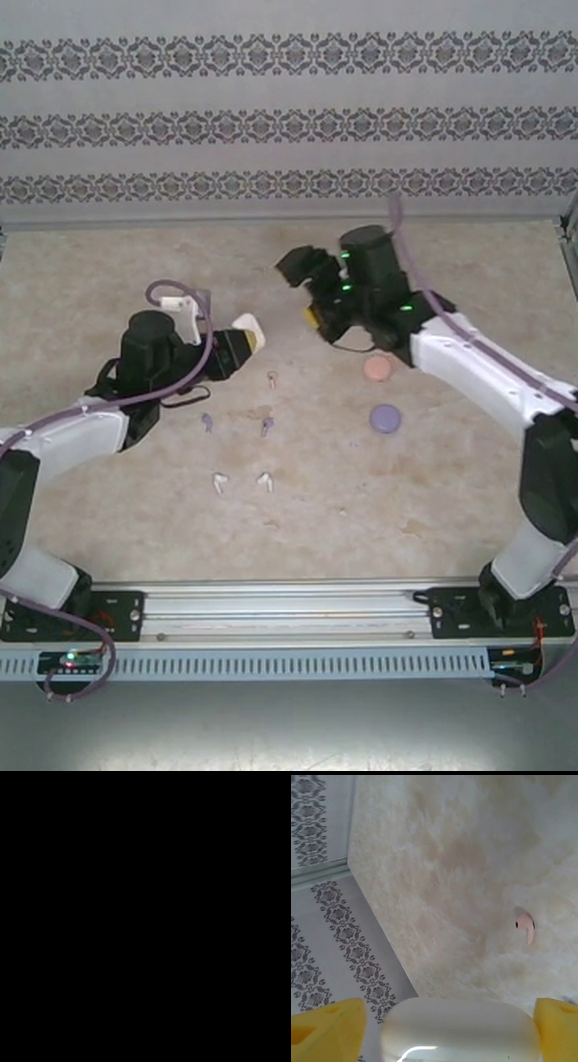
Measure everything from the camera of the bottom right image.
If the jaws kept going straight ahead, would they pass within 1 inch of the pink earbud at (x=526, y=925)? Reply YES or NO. NO
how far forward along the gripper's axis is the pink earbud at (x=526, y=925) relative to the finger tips roughly 13.1 centimeters
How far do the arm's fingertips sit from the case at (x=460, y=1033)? roughly 1.9 centimeters
